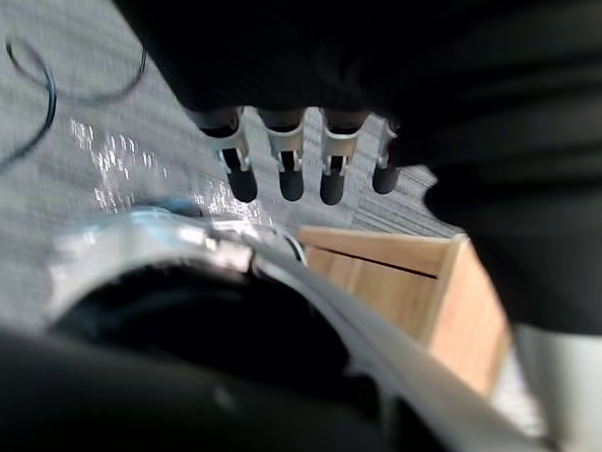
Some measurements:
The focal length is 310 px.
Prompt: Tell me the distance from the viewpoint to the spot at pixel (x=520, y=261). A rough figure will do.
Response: 0.07 metres.

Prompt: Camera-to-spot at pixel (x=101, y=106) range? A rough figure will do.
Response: 0.60 metres.

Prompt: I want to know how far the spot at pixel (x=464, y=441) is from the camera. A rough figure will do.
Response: 0.07 metres.

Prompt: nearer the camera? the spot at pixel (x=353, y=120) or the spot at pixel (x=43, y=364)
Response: The spot at pixel (x=43, y=364).

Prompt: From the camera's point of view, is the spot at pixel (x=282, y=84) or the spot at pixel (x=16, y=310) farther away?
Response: The spot at pixel (x=16, y=310).

